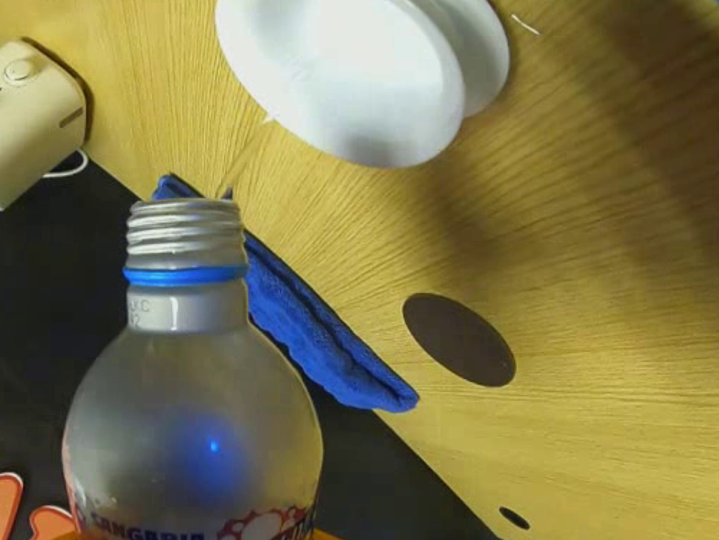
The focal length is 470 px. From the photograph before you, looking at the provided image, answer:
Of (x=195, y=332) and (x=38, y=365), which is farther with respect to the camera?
(x=38, y=365)

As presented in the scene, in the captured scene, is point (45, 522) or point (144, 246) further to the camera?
point (45, 522)

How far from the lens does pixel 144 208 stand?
3.50 inches

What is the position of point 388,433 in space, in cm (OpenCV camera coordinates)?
(4.5, 22.2, 54.0)

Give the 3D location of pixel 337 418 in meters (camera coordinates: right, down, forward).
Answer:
(-0.019, 0.197, 0.521)

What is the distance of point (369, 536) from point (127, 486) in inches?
20.26

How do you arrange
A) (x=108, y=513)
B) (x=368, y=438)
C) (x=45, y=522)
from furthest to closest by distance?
(x=368, y=438) → (x=45, y=522) → (x=108, y=513)

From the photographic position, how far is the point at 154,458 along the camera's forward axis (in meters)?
0.074

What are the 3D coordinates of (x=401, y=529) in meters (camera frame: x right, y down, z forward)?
(0.079, 0.353, 0.495)

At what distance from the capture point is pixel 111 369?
8.3 centimetres

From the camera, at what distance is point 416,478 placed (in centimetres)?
53.0

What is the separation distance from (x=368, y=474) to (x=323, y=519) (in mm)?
81

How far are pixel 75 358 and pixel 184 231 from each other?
439 millimetres

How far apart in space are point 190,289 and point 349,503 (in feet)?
1.639

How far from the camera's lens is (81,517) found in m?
0.075

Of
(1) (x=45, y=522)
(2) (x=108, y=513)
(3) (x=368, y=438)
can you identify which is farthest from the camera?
(3) (x=368, y=438)

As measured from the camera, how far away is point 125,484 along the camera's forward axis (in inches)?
2.83

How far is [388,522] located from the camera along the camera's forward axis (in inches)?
19.41

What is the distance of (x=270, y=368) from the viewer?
97 mm

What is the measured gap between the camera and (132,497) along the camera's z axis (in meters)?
0.071

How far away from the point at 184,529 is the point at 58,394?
0.437 m

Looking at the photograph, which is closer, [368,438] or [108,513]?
[108,513]
